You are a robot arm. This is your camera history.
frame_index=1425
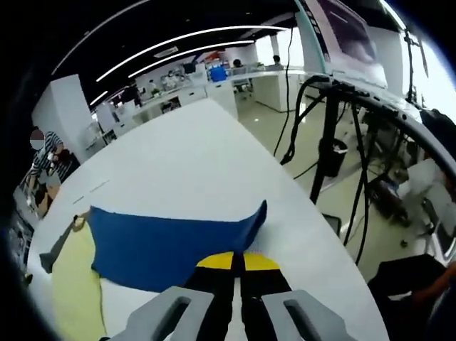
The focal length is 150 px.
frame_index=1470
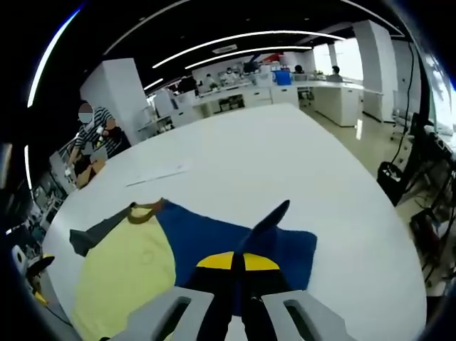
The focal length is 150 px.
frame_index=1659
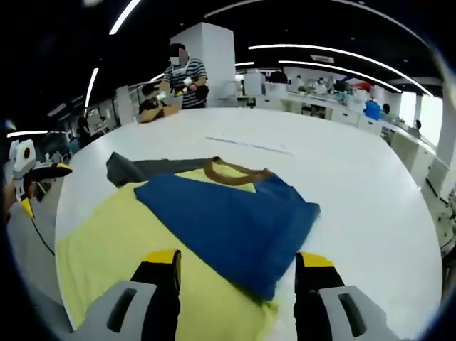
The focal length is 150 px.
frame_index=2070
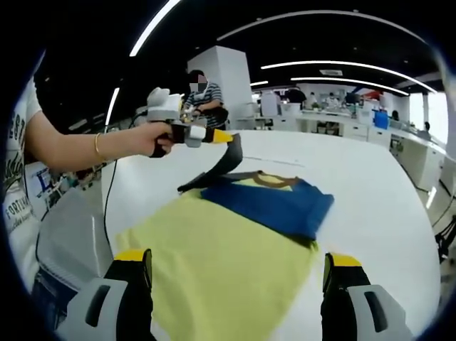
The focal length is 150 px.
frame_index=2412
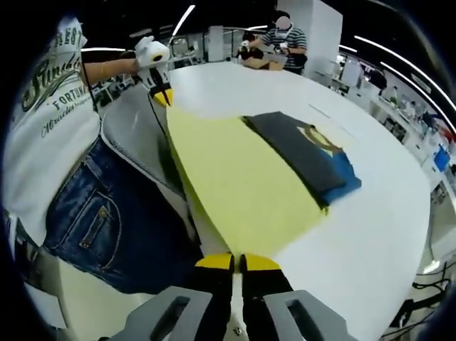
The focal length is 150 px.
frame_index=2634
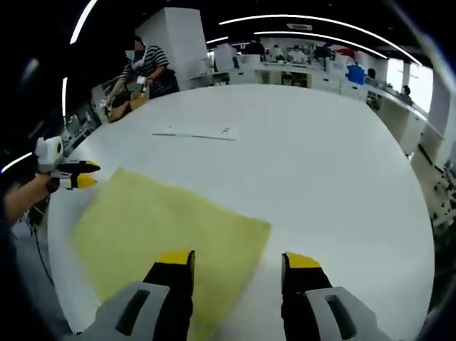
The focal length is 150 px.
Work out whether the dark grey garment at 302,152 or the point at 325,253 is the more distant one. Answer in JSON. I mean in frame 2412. {"answer": "dark grey garment at 302,152"}
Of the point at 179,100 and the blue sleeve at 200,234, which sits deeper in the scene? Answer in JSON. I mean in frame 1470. {"answer": "point at 179,100"}
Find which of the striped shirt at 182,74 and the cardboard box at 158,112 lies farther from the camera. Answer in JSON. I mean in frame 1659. {"answer": "striped shirt"}
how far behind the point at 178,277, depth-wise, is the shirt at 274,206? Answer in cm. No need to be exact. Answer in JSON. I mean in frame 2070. {"answer_cm": 12}
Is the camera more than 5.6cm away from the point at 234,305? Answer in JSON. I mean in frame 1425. {"answer": true}
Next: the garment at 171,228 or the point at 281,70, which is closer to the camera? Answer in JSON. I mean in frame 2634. {"answer": "garment at 171,228"}
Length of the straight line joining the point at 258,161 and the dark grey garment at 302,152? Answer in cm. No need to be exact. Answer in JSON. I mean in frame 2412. {"answer_cm": 11}
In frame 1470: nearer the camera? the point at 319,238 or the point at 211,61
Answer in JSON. {"answer": "point at 319,238"}
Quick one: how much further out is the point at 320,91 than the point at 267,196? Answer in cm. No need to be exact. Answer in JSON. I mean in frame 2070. {"answer_cm": 404}
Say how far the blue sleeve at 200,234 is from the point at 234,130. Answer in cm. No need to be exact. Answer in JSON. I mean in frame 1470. {"answer_cm": 45}
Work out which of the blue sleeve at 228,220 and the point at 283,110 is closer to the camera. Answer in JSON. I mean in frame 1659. {"answer": "blue sleeve at 228,220"}
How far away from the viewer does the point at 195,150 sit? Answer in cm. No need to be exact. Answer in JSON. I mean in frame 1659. {"answer_cm": 40}
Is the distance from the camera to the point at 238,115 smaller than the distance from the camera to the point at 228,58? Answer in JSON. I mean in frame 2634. {"answer": true}
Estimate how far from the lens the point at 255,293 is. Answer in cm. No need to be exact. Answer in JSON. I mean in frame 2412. {"answer_cm": 6}
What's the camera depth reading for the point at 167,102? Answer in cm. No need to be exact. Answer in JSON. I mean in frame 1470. {"answer_cm": 202}
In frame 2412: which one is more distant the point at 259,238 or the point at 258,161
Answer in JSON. {"answer": "point at 258,161"}
